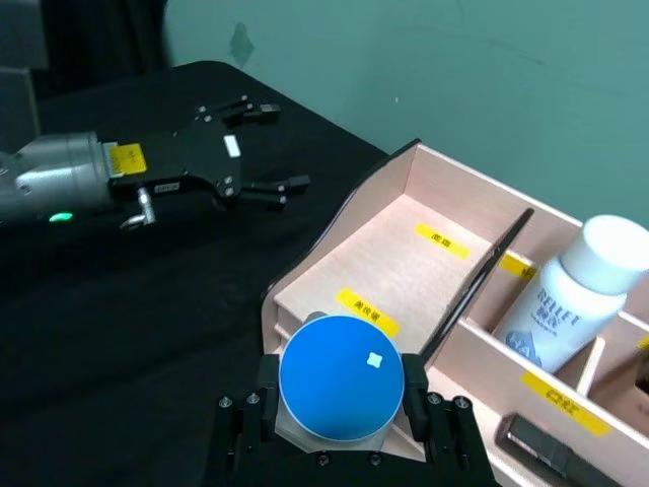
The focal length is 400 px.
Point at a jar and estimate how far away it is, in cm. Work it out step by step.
Pixel: (343, 377)
Edges: (279, 383), (404, 383)
Size in pixels = 404 - 279 = 125 px
True size ≈ 4.7 cm
Depth = focal length × true size / size in pixels = 400 × 4.7 / 125 = 15.0 cm
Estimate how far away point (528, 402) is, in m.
0.25
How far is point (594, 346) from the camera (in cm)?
25.7
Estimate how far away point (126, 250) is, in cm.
41.3
